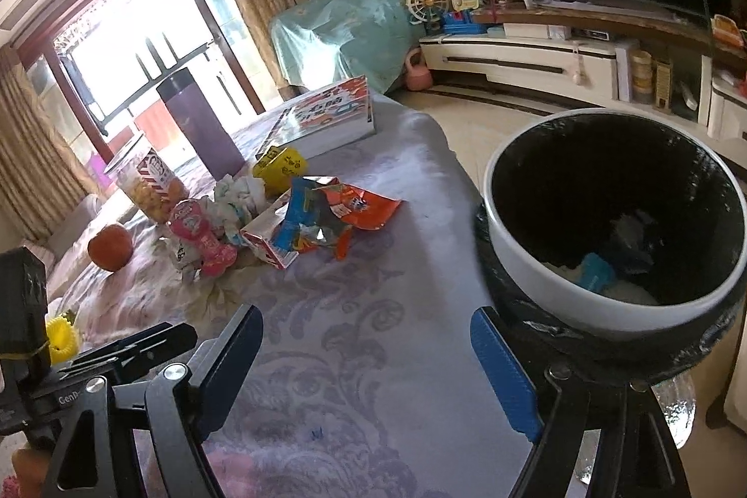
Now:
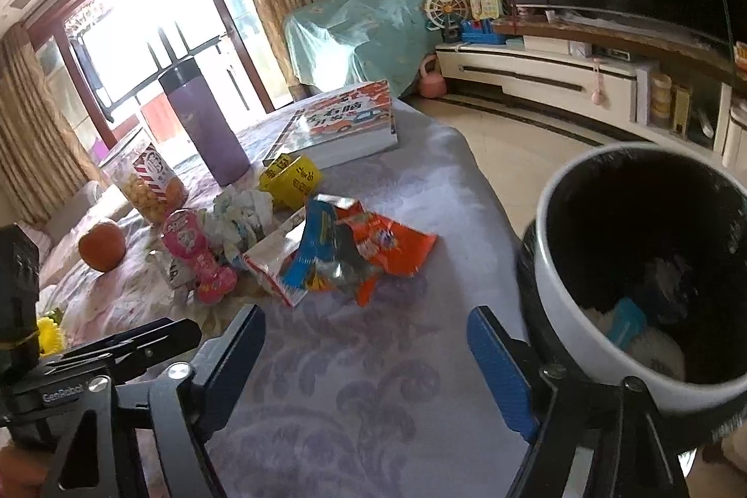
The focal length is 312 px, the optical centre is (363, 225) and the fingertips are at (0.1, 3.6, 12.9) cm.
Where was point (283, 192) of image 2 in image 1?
[275, 180]
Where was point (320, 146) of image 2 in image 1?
[305, 138]
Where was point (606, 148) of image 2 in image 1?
[556, 115]
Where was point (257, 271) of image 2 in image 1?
[253, 241]
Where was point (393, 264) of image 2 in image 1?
[362, 222]
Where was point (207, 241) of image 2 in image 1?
[210, 224]
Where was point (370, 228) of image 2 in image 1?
[345, 197]
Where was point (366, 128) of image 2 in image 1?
[345, 119]
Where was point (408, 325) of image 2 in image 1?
[377, 272]
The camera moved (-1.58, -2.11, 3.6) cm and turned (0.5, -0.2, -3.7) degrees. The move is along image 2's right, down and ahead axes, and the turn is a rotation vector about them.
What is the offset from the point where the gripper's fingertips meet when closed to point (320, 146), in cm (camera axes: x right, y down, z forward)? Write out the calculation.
Same point in image 1: (305, 138)
Lens distortion: small
With the camera's turn undone = (305, 138) rotated by (-0.5, 0.2, 3.7) degrees = (312, 137)
Shift in y = 137 − 146 = -9 px, too small to triangulate
Estimated depth ≈ 33.6 cm
Right of the camera ≈ -4.8 cm
Down from the camera ≈ -8.8 cm
From the fingertips = (right, down, depth) − fingertips = (-4.8, -8.8, 33.6) − (0.1, 3.6, 12.9) = (-4.9, -12.4, 20.7) cm
Between the fingers? no
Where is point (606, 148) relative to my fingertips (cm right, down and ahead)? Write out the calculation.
Same point in image 1: (556, 115)
Lens distortion: too large to triangulate
Estimated depth ≈ 17.7 cm
Right of the camera ≈ 18.3 cm
Down from the camera ≈ -5.8 cm
From the fingertips = (right, down, depth) − fingertips = (18.3, -5.8, 17.7) − (0.1, 3.6, 12.9) = (18.2, -9.4, 4.8) cm
Between the fingers? no
